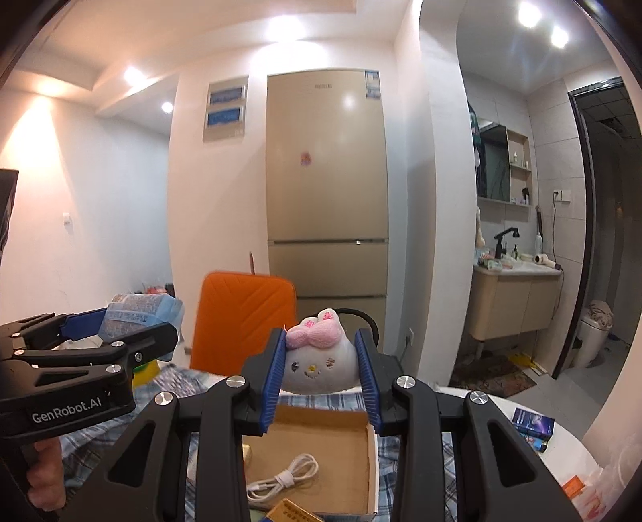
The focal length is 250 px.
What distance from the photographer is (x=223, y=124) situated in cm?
137.4

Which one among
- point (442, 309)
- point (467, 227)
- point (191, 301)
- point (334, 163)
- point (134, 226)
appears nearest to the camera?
point (334, 163)

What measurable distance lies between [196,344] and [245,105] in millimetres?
1504

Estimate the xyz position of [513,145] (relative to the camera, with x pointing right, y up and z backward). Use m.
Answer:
(1.463, 0.952, -1.257)

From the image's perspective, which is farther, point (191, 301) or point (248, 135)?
point (191, 301)

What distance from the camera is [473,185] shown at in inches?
39.42

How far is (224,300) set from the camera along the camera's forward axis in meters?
0.70

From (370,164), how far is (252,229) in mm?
889

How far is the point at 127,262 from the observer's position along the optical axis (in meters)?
2.31

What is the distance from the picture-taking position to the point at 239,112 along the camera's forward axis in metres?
1.35

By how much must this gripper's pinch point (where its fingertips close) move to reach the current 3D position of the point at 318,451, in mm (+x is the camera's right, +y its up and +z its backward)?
(-4, -237, -171)

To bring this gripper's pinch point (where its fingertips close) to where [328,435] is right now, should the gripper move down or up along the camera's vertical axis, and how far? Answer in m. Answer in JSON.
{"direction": "down", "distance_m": 0.227}

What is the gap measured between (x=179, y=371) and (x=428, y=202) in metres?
1.23

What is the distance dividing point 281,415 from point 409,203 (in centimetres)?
140.8

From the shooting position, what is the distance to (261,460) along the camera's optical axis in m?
0.28

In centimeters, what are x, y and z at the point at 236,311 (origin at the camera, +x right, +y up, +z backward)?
(-24.7, -12.0, -68.7)

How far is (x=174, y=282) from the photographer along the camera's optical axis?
1638 millimetres

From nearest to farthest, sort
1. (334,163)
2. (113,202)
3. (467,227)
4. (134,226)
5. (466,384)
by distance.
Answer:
(334,163), (467,227), (466,384), (113,202), (134,226)

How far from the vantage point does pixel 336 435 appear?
1.089 feet

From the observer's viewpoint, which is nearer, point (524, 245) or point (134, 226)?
point (524, 245)

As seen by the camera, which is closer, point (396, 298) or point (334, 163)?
point (334, 163)

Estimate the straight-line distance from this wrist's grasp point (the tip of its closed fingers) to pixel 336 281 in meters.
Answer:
0.93

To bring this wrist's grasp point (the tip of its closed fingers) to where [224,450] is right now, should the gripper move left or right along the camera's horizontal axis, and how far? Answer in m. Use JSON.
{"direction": "left", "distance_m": 0.024}

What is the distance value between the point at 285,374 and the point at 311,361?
14 mm

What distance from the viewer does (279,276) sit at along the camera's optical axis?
3.472 feet

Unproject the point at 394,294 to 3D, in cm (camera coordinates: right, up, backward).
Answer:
(49.4, -15.7, -160.9)

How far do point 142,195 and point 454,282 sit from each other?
3376mm
